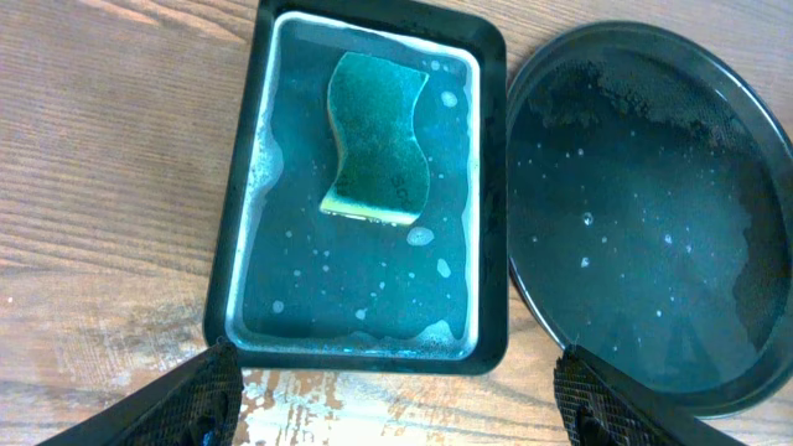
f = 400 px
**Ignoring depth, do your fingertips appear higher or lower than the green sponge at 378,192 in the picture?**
lower

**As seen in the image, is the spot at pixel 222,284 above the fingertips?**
yes

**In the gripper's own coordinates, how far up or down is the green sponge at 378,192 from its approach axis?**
28 millimetres down

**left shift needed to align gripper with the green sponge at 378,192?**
yes

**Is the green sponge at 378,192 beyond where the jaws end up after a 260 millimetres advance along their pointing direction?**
no

